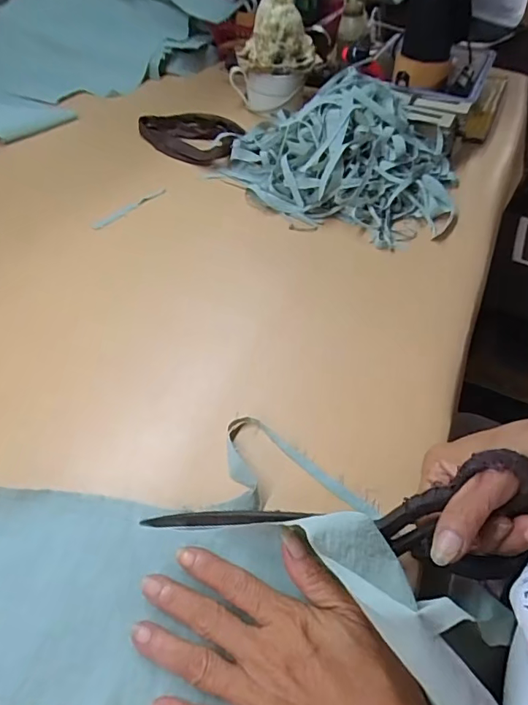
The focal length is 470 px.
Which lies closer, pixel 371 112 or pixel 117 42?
pixel 371 112

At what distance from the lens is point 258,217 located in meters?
0.515

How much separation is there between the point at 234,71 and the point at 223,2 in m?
0.258

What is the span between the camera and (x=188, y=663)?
0.822 ft

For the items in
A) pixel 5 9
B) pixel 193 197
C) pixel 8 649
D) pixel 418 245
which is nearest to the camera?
pixel 8 649

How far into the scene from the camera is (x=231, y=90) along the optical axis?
2.273 feet

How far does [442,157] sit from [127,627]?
21.94 inches

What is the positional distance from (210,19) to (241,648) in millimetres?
866

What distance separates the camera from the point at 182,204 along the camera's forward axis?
52.6cm

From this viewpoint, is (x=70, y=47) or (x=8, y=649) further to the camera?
(x=70, y=47)

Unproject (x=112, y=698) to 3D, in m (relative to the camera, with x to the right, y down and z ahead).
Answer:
(-0.075, 0.171, 0.254)

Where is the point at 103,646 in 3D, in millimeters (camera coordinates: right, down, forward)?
(-84, 154, 268)

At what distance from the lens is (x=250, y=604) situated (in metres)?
0.257

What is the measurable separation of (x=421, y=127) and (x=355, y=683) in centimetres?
56.0

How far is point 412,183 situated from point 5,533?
485 millimetres

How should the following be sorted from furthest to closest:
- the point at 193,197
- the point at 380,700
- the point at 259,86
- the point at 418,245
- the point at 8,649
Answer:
1. the point at 259,86
2. the point at 193,197
3. the point at 418,245
4. the point at 8,649
5. the point at 380,700

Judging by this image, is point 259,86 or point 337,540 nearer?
point 337,540

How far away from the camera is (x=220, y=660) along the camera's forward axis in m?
0.251

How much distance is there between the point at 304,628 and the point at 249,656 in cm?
3.0

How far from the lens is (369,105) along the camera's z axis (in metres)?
0.512

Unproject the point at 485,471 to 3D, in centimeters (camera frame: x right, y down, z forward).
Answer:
(12.0, 6.3, 25.0)

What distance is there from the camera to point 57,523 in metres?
0.301

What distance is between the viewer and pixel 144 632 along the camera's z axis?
0.263 metres
